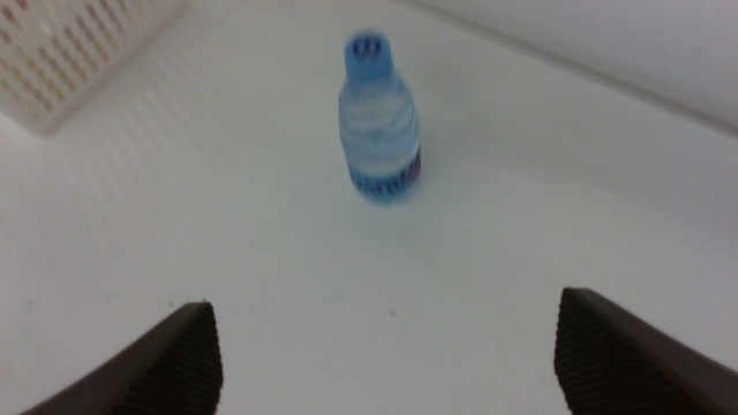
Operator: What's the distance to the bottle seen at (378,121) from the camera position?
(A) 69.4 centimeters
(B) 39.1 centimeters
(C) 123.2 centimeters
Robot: (B) 39.1 centimeters
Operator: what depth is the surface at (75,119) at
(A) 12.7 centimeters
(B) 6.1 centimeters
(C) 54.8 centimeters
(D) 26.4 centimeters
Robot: (C) 54.8 centimeters
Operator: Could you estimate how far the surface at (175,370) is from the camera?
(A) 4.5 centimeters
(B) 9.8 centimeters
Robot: (B) 9.8 centimeters
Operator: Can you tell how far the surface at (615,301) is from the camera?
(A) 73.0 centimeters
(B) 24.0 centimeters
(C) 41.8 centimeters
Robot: (C) 41.8 centimeters
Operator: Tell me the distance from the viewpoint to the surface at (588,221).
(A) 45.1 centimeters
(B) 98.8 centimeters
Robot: (A) 45.1 centimeters
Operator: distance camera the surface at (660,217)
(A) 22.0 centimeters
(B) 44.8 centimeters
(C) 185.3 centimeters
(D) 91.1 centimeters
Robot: (B) 44.8 centimeters
